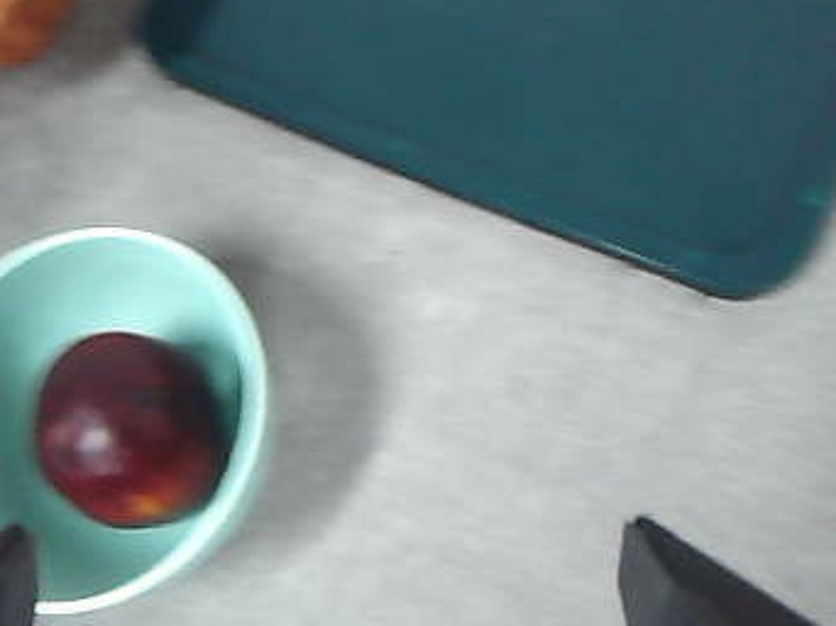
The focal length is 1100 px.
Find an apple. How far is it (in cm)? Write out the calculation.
Location: (130, 441)
Edge pixels: (130, 333), (130, 526)
Size in pixels = 526 - 333 = 193 px
Real size ≈ 6.0 cm
Depth = focal length * real size / size in pixels = 1100 * 6.0 / 193 = 34.2 cm
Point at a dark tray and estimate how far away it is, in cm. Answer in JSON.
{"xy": [614, 28], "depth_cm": 39.2}
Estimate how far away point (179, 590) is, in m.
0.37
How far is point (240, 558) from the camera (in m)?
0.36
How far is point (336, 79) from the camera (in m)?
0.41
